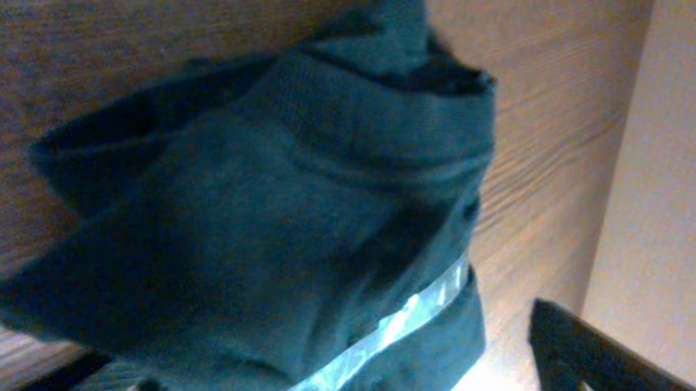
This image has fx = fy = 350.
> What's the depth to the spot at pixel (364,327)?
12.1 cm.
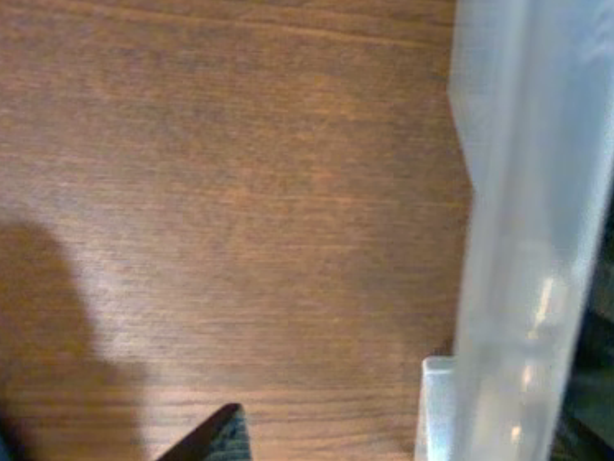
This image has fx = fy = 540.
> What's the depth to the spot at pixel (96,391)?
23.1 cm.
